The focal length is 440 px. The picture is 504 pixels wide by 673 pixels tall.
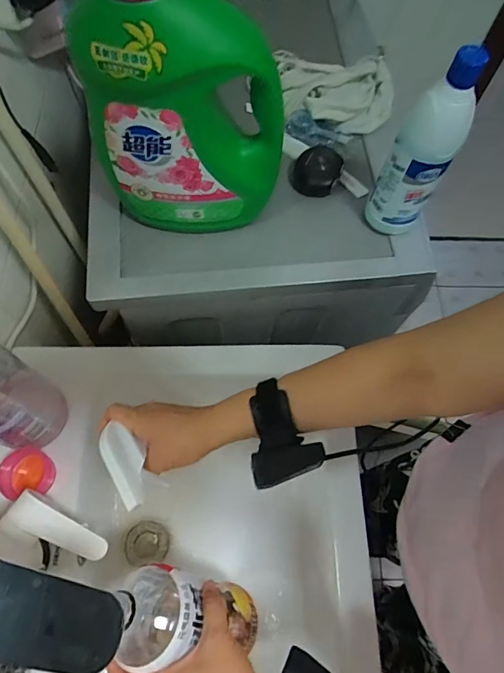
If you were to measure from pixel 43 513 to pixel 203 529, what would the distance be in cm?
24.9

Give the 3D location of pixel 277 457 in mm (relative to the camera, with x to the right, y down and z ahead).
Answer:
(24, 114, 414)

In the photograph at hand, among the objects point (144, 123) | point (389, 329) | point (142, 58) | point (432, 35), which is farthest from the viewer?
point (432, 35)

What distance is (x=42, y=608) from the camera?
0.971 ft

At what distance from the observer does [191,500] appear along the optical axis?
2.075 ft

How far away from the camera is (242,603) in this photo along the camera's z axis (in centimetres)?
48.6

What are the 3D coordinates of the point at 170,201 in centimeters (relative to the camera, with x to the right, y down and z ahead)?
(-9.7, -16.1, 52.2)

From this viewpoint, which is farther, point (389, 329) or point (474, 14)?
point (474, 14)

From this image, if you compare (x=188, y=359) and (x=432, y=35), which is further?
(x=432, y=35)

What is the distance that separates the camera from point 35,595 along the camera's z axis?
11.77 inches

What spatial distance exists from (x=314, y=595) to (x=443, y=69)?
4.261ft

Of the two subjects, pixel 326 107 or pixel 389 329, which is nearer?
pixel 326 107

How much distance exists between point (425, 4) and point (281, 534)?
104.7 centimetres

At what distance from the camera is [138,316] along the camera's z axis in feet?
1.95

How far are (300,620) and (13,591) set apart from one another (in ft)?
1.28

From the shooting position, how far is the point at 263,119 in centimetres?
47.5

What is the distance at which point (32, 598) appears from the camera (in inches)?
11.71

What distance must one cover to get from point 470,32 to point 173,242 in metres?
1.04

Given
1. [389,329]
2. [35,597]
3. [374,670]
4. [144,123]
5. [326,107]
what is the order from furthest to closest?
1. [389,329]
2. [326,107]
3. [374,670]
4. [144,123]
5. [35,597]

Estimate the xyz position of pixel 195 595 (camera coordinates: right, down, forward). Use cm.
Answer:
(-5.1, 23.6, 39.9)

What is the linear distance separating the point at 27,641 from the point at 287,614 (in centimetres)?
37.0

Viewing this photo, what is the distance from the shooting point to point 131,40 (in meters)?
0.36

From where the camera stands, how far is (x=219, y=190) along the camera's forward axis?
1.668 ft
